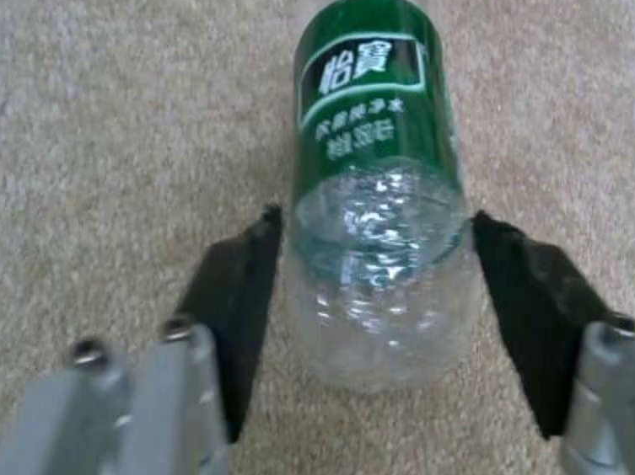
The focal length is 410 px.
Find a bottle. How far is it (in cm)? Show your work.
Pixel: (390, 203)
Edges: (296, 169), (456, 154)
Span in pixels = √((456 - 296)² + (169 - 154)²) = 161 px
Physical span ≈ 4.8 cm
Distance from the camera = focal length · physical span / span in pixels = 410 · 4.8 / 161 = 12.2 cm
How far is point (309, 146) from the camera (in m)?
0.118
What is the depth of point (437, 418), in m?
0.161
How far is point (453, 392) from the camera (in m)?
0.166
